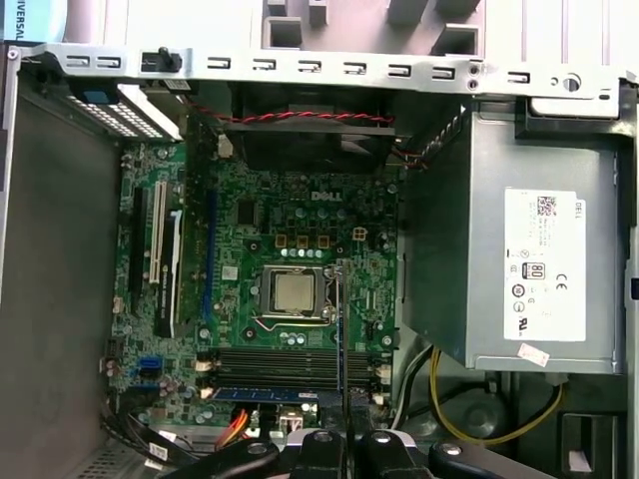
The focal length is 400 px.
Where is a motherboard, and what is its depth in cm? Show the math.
Pixel: (252, 273)
Edges: (115, 268), (395, 285)
Size in pixels = sqrt((395 - 115)^2 + (285 - 268)^2) = 281 px
Actual size ≈ 24.2 cm
Distance from the camera = focal length * actual size / size in pixels = 400 * 24.2 / 281 = 34.4 cm
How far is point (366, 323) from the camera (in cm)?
33.9
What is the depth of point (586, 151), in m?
0.207
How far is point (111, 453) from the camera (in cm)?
32.2
